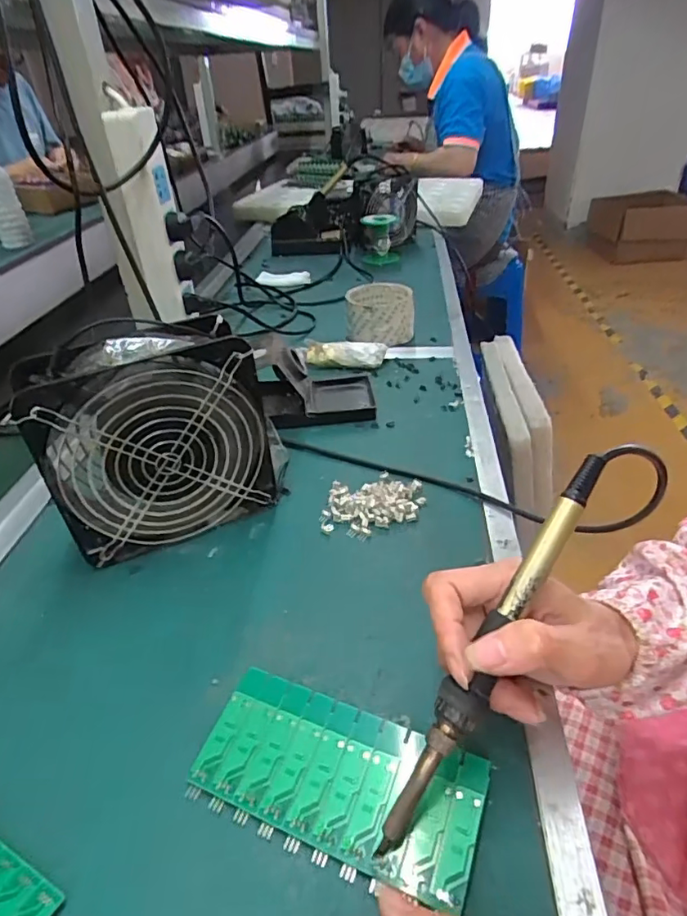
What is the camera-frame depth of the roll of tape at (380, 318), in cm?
67.6
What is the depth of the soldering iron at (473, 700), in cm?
24.5
